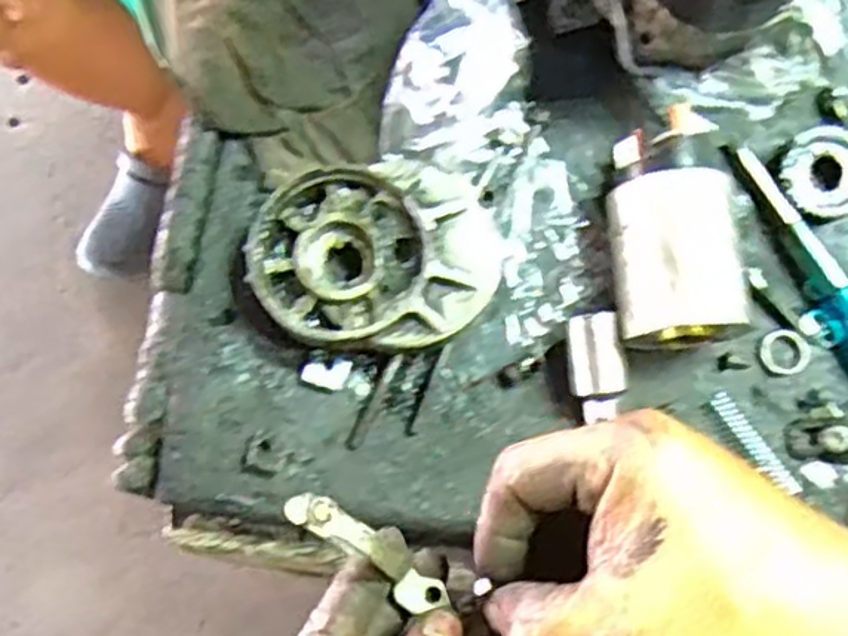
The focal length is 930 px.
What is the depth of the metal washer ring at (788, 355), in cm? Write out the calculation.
Opposite edges: (756, 352), (812, 352)
Physical size ≈ 2.6 cm
Apparent size = 812 − 756 = 56 px
Depth = focal length × physical size / apparent size = 930 × 2.6 / 56 = 43.2 cm
